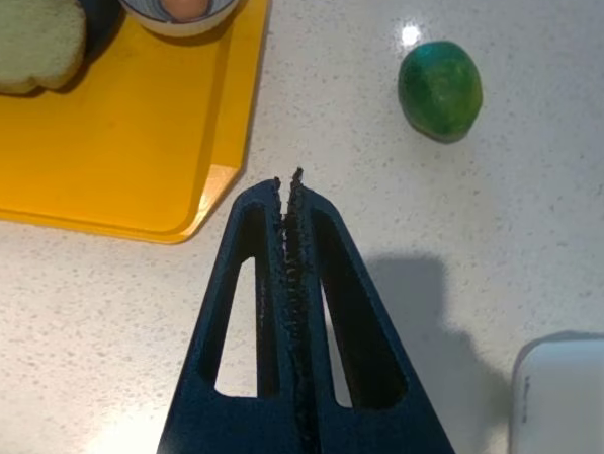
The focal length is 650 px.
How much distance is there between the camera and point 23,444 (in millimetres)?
483

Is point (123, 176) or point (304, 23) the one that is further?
point (304, 23)

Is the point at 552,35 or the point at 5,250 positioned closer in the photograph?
the point at 5,250

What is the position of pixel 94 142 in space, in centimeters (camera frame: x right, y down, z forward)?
(-18.1, -7.4, 55.0)

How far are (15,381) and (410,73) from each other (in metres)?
0.407

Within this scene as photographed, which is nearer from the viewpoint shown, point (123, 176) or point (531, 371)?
point (531, 371)

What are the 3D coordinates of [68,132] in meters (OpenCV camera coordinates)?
(-0.205, -0.083, 0.549)

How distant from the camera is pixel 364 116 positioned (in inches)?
23.08

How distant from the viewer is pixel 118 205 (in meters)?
0.539

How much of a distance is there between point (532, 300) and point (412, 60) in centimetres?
22.1

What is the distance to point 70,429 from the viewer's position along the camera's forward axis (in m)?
0.491

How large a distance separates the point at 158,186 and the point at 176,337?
0.129 metres

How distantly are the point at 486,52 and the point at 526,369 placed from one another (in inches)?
11.25

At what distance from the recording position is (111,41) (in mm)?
574

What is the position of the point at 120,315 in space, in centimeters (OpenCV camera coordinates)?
(-14.9, 7.2, 51.7)

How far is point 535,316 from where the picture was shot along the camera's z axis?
1.832ft

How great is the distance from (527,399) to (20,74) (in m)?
0.473

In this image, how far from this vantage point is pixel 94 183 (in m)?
0.541

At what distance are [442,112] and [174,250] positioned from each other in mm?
244

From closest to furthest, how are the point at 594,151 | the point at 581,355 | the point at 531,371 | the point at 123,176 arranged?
the point at 581,355, the point at 531,371, the point at 123,176, the point at 594,151

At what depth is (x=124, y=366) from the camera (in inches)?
20.00

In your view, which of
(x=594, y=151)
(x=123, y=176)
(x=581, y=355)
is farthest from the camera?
(x=594, y=151)

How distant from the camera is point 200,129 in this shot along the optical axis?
564 millimetres
